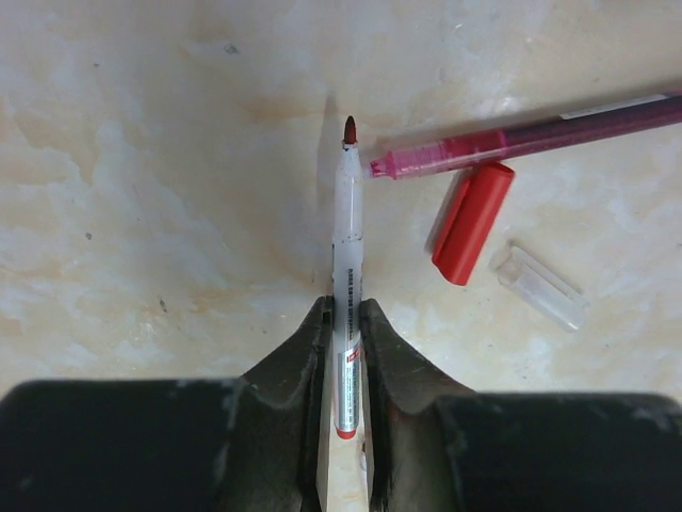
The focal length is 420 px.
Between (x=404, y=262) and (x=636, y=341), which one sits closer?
(x=404, y=262)

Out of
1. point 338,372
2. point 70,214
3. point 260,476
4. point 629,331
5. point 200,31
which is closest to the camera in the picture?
point 260,476

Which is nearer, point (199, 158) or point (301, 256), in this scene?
point (199, 158)

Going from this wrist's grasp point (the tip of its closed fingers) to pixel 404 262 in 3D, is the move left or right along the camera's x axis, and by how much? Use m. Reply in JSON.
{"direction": "right", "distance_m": 0.020}

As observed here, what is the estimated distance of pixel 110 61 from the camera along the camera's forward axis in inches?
4.30

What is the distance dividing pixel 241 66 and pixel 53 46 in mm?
48

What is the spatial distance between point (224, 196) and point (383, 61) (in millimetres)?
62

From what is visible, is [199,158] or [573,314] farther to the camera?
[573,314]

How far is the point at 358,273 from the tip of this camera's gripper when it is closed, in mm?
22

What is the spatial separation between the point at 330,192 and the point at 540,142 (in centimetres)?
6.4

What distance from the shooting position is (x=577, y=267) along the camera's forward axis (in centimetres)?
15.6

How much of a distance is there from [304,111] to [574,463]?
110 millimetres

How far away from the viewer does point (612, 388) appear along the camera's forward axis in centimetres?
19.5

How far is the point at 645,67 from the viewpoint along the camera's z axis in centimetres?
11.9

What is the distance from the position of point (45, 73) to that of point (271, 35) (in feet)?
0.200

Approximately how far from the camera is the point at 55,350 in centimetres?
16.0

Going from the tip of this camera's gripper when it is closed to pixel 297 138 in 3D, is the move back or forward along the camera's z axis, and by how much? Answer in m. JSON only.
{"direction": "back", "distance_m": 0.026}

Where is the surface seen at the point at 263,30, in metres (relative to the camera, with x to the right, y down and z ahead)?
(-0.022, -0.059, 0.108)

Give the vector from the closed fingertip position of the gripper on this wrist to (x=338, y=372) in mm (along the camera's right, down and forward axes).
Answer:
(-4, 24, 5)

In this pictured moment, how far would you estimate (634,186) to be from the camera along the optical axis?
13.9cm

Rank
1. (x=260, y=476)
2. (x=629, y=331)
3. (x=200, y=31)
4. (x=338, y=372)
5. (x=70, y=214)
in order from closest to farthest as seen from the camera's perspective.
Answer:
(x=260, y=476)
(x=200, y=31)
(x=70, y=214)
(x=338, y=372)
(x=629, y=331)

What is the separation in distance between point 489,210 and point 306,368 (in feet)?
0.256

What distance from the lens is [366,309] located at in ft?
0.433

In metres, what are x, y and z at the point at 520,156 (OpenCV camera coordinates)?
(0.052, -0.030, 0.124)

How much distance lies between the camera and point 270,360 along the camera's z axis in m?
0.092

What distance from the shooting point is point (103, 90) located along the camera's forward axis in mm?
113

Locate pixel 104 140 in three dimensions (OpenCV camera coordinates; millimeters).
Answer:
(-70, -34, 120)
